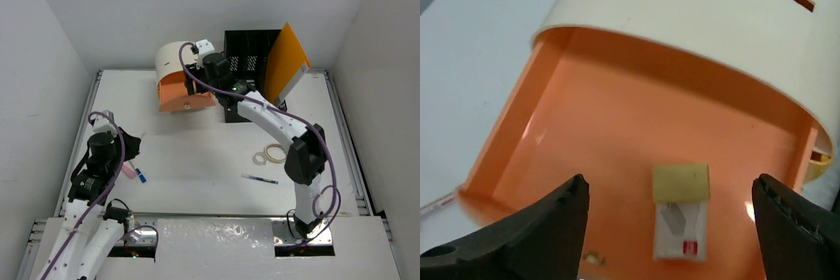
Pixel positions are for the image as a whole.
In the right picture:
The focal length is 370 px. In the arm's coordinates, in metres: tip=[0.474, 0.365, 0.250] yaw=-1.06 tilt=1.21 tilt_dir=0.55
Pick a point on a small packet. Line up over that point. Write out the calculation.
Small packet: pixel (680, 206)
Spot straight below the gripper: (682, 208)
Gap right in the image ≈ -0.001 m
Gap up in the image ≈ 0.000 m
Image right, in the arm's axes = (cos(yaw), sin(yaw)) = (cos(-1.06), sin(-1.06)) = (0.489, -0.872)
Image up, in the arm's axes = (-sin(yaw), cos(yaw)) = (0.872, 0.489)
Move = gap right × image right + gap up × image up = -0.001 × (0.489, -0.872) + 0.000 × (0.872, 0.489) = (0.000, 0.001) m
Goal = tip + move = (0.474, 0.365) + (0.000, 0.001) = (0.474, 0.366) m
Distance to move = √(0.000² + 0.001²) = 0.001 m
Lined up to begin with (within 0.02 m)? 0.001 < 0.02, so yes
